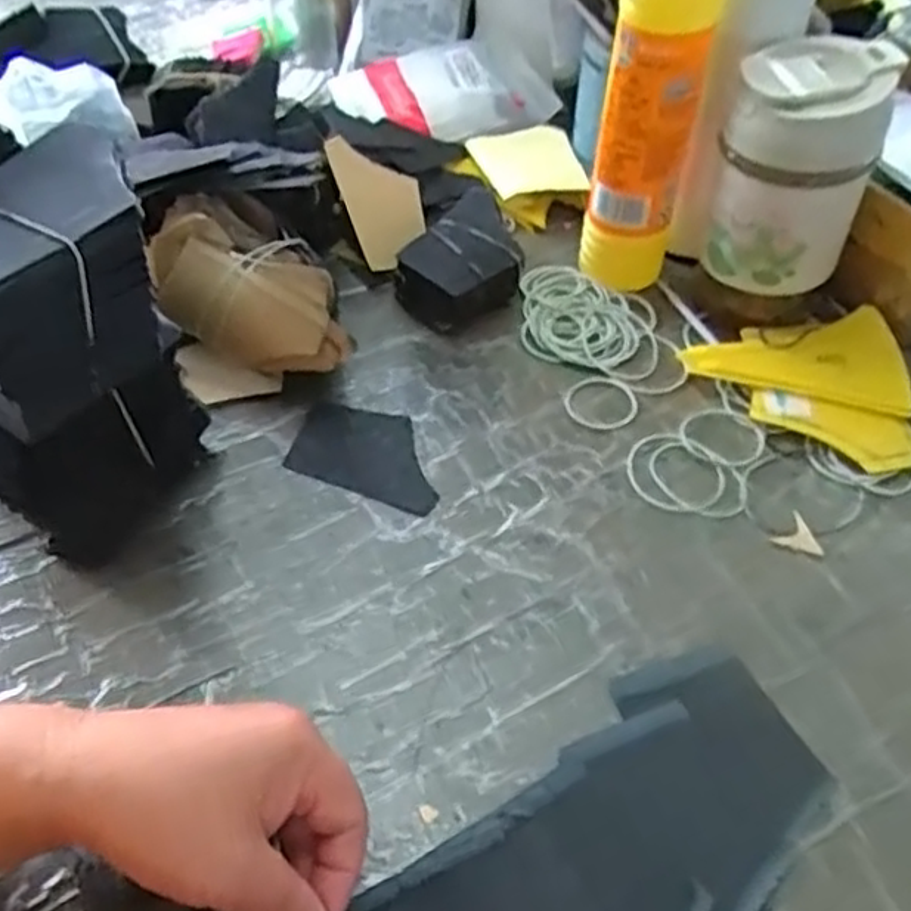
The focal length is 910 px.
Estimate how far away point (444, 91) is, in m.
0.716
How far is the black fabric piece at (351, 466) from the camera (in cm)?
52.7
